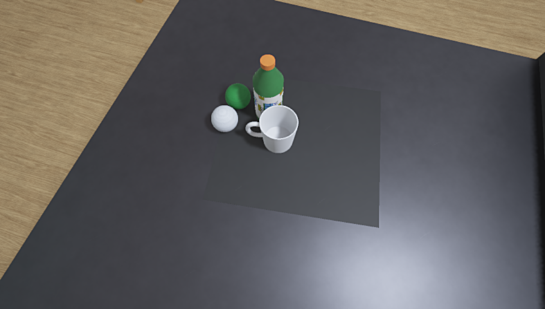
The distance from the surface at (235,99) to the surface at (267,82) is 14.0 cm.
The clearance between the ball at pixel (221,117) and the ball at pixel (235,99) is 0.8 cm.
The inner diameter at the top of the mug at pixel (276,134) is 8.5 cm.
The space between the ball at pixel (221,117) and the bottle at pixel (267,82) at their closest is 5.0 cm.
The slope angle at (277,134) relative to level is 0 degrees.
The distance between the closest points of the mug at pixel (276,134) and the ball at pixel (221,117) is 3.6 cm.
